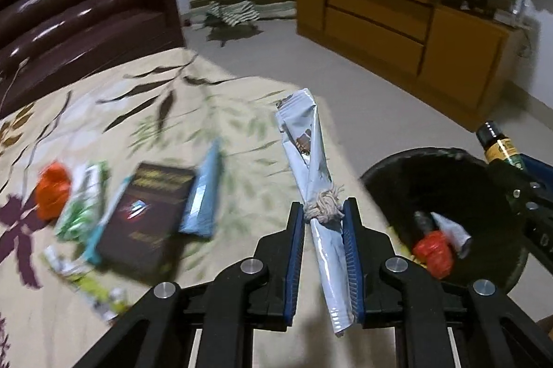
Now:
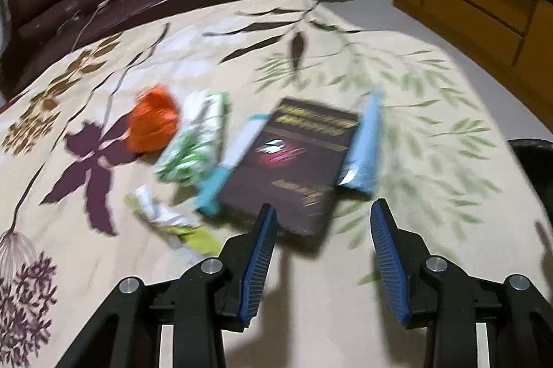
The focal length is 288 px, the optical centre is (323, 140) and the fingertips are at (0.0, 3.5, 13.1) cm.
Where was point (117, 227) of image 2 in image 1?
[41, 281]
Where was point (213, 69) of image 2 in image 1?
[99, 137]
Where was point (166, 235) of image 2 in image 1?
[69, 283]
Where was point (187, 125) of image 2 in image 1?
[74, 194]
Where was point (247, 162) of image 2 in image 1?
[113, 220]
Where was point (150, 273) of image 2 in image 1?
[65, 315]
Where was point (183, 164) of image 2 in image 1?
[72, 226]
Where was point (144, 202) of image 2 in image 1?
[52, 259]
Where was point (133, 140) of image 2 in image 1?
[41, 210]
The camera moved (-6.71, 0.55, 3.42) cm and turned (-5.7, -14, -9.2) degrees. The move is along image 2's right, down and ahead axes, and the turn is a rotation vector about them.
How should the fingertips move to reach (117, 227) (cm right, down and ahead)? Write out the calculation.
In image 1: (41, 281)
Lens distortion: too large to triangulate
Depth ≈ 14.4 cm
Right of the camera ≈ -13.3 cm
Down from the camera ≈ 5.6 cm
From the fingertips = (right, down, depth) - fingertips = (-13.3, 5.6, 14.4) - (0.0, 3.5, 13.1) = (-13.3, 2.1, 1.3) cm
Would closing now pinch that exact spot? no
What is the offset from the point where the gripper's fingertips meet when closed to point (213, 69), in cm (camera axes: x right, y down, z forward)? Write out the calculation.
In image 1: (99, 137)
Lens distortion: too large to triangulate
Depth ≈ 25.1 cm
Right of the camera ≈ -10.3 cm
Down from the camera ≈ -6.7 cm
From the fingertips = (right, down, depth) - fingertips = (-10.3, -6.7, 25.1) - (0.0, 3.5, 13.1) = (-10.3, -10.2, 12.0) cm
Would closing now pinch that exact spot? no
